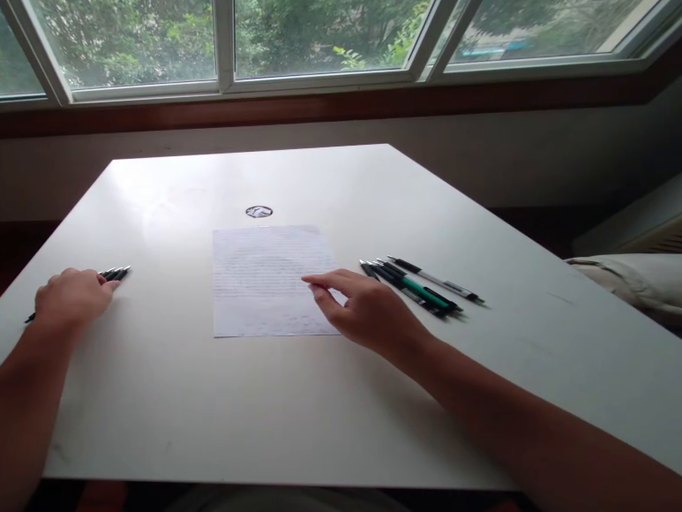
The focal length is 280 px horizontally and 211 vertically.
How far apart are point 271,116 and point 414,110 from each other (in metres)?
0.585

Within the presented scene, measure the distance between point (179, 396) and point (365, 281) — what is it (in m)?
0.294

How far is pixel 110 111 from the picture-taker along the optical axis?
0.920 meters

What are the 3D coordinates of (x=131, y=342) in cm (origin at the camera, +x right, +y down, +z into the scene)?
(-25.5, 15.3, 28.5)

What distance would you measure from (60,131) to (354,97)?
1.324 m

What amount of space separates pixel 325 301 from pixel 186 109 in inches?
52.00

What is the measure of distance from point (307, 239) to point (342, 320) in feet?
0.896

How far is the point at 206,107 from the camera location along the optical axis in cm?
109.8

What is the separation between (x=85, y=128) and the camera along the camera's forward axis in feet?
3.092

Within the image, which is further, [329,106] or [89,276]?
[329,106]

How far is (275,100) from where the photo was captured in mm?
1185

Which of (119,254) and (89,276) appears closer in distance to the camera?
(89,276)

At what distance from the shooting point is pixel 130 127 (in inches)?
40.95

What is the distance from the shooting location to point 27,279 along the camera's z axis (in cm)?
31.1

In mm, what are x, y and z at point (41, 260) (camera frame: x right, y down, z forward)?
(-537, 8, 347)

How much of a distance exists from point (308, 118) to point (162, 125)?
2.226 ft

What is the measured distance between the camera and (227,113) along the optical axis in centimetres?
116.6

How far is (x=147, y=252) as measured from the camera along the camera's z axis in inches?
16.70

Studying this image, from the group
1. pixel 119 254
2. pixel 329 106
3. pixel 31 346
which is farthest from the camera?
pixel 329 106

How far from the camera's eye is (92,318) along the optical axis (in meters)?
0.235

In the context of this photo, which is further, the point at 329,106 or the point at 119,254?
the point at 329,106

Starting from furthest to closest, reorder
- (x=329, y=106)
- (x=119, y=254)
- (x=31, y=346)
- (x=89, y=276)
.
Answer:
(x=329, y=106)
(x=119, y=254)
(x=89, y=276)
(x=31, y=346)

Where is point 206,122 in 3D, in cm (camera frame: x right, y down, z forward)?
(-57.5, -83.3, 117.9)
